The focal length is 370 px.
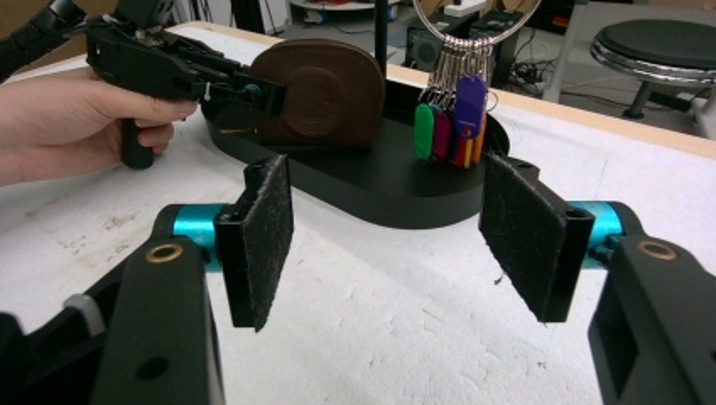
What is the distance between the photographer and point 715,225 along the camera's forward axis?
0.253 metres

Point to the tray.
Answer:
[397,189]

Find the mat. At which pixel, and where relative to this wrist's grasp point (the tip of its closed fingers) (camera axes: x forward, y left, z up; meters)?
[380, 338], offset (0.086, -0.004, -0.068)

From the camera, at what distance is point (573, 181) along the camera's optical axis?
0.961 ft

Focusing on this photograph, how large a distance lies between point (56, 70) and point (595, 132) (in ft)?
2.227

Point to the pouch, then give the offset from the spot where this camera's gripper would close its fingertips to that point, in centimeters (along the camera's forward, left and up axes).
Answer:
(326, 93), offset (18.1, 3.4, 9.3)

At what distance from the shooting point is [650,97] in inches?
65.85

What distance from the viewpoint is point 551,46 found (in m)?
2.278

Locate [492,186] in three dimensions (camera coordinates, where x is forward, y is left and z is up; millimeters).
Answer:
(105, -38, 4)

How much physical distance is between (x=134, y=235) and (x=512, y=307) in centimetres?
25.7

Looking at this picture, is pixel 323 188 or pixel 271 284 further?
pixel 323 188

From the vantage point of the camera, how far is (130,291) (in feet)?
0.199

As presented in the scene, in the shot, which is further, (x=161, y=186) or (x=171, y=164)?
(x=171, y=164)

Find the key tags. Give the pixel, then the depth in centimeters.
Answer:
(451, 127), 27.2 centimeters

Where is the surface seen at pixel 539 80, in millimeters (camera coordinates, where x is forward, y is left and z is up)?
(1827, -909, 610)

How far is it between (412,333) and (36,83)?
29.3 centimetres

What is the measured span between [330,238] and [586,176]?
0.214 meters

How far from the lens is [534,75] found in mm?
1844

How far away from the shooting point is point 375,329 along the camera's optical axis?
203mm

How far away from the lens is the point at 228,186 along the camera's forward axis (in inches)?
11.81

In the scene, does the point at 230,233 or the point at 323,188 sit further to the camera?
the point at 323,188
